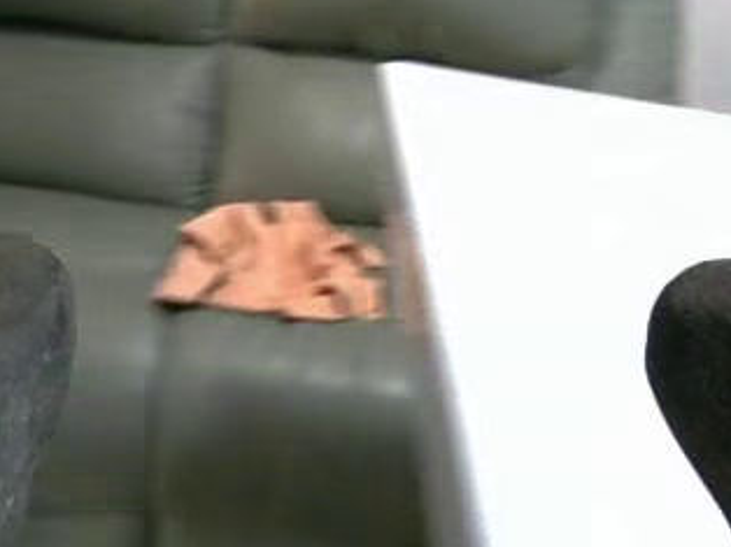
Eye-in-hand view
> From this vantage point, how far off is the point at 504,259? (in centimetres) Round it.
about 44 cm
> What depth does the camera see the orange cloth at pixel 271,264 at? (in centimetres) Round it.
about 101 cm
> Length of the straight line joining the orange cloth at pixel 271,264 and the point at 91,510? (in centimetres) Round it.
about 31 cm
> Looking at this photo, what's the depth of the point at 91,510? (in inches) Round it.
about 37 in
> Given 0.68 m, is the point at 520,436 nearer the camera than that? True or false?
true
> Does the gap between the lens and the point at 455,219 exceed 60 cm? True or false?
false
